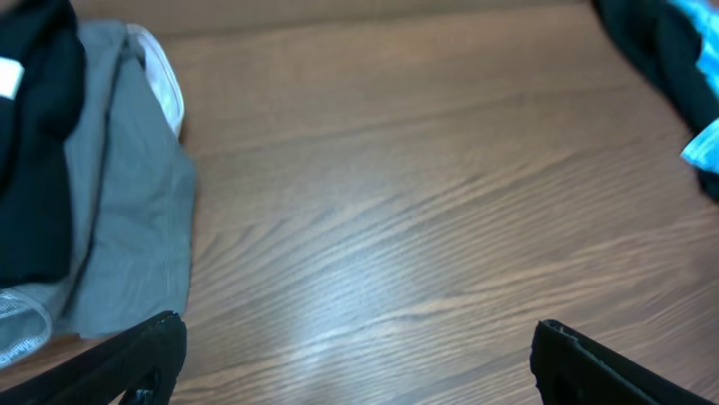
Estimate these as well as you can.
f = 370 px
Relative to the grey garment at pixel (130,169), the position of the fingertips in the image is lower.
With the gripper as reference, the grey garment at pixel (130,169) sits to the left.
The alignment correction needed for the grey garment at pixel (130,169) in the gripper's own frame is 0.181 m left and 0.029 m down.
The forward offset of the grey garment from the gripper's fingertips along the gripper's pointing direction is 0.197 m.
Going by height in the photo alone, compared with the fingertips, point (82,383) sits lower.
